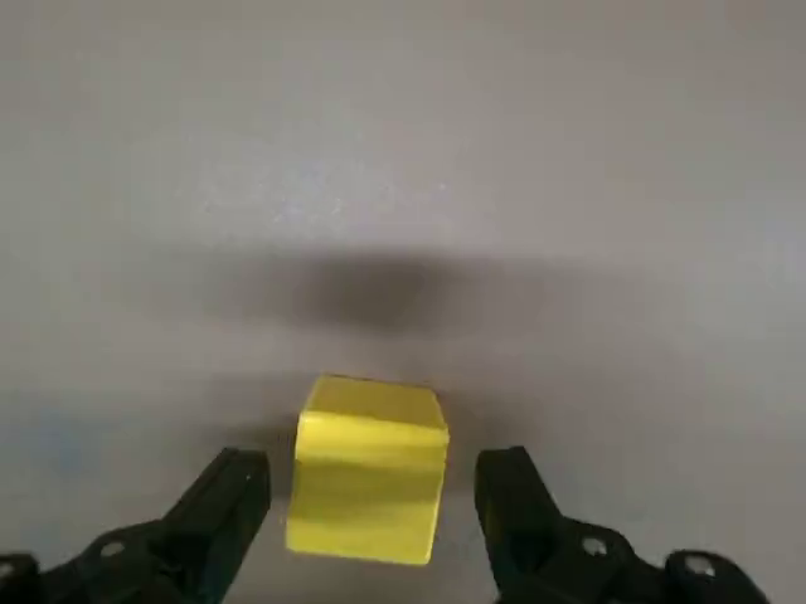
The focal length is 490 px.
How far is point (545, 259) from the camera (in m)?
0.202
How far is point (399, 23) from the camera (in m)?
0.188
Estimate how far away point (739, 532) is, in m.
0.222
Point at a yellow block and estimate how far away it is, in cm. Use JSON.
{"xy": [370, 442], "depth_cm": 15.7}
